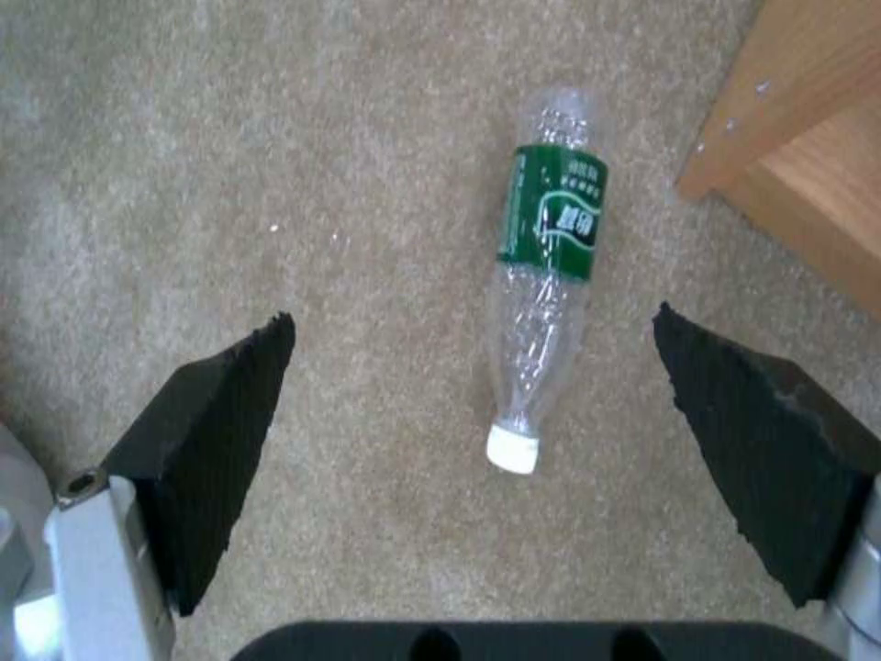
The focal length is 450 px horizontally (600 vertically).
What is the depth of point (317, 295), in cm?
33.0
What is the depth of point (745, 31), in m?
0.326
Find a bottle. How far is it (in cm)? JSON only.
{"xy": [537, 299], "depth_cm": 27.5}
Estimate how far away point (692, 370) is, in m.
0.110
